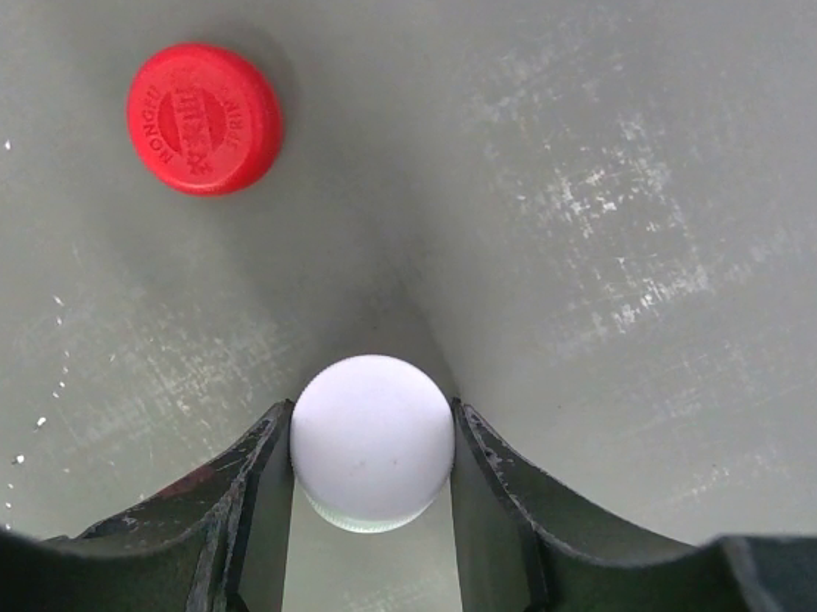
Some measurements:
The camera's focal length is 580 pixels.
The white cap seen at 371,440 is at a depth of 13 cm.
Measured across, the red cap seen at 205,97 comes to 3 cm.
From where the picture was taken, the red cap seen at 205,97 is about 12 cm away.
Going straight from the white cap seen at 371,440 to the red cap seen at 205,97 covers 8 cm.
